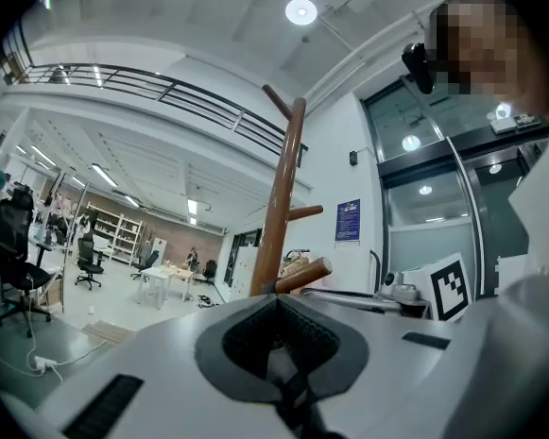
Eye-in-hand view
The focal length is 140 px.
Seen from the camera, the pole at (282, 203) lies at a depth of 0.208 m.
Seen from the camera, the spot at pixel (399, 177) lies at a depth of 1.392 m.
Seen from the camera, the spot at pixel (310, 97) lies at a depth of 2.603 m.
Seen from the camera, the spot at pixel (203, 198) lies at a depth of 3.558 m.
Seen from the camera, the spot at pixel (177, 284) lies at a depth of 4.357 m.
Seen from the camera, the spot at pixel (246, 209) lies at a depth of 3.817 m.
